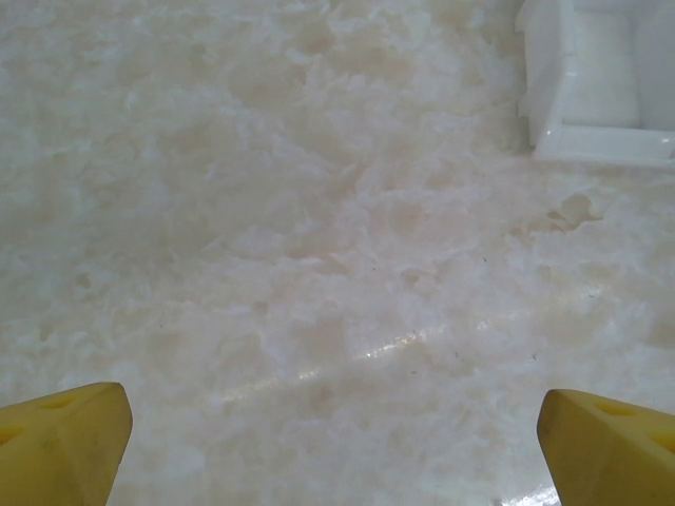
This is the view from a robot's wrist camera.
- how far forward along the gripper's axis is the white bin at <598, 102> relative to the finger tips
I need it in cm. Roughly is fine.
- 32 cm
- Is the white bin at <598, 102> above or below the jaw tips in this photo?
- above
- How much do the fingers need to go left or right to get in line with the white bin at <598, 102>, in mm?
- right 236 mm
